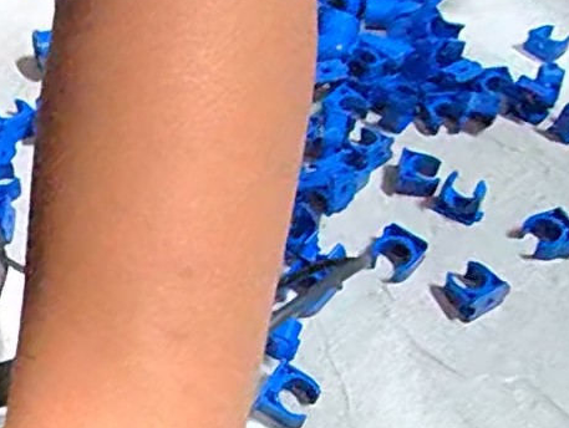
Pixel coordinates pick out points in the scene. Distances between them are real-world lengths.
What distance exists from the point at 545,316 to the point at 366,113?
7.42 inches

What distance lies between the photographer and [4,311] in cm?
35.5

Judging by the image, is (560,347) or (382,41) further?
(382,41)

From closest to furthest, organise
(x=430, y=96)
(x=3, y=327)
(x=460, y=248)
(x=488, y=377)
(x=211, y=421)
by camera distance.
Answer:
1. (x=211, y=421)
2. (x=3, y=327)
3. (x=488, y=377)
4. (x=460, y=248)
5. (x=430, y=96)

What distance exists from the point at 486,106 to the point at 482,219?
0.101m

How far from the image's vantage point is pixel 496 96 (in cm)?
55.1

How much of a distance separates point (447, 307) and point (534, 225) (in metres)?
0.081

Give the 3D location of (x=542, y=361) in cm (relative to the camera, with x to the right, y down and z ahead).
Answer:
(13.8, 7.9, 42.7)

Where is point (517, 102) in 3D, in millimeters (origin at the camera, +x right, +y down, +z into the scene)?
(163, -79, 552)

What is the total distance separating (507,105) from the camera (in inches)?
21.85

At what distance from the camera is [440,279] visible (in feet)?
1.484

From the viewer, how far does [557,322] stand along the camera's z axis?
44.8cm

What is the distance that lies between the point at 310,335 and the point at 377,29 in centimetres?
27.8

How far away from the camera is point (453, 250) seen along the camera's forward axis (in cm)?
46.5

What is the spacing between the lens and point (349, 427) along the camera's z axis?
1.301 feet

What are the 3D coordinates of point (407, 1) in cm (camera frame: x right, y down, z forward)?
(9.4, -16.2, 59.0)

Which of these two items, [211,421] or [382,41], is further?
[382,41]

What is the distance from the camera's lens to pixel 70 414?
0.145 m

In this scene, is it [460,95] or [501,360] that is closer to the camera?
[501,360]

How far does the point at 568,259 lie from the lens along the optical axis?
0.472 metres

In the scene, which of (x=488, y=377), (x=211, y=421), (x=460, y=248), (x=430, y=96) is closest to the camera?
(x=211, y=421)

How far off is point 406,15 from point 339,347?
277mm

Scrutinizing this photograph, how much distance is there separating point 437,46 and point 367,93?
59 millimetres
